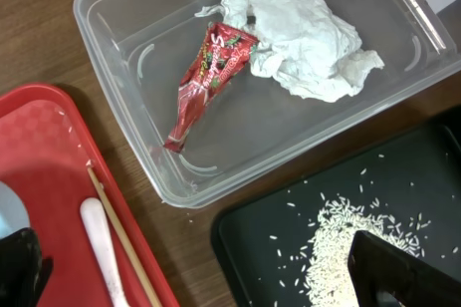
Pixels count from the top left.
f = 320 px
Which of the two gets the smaller horizontal pixel coordinate, the white tissue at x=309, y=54 or the red snack wrapper?
=> the red snack wrapper
In the camera image, which one lacks the other on its left side: the white tissue or the red snack wrapper?
=> the red snack wrapper
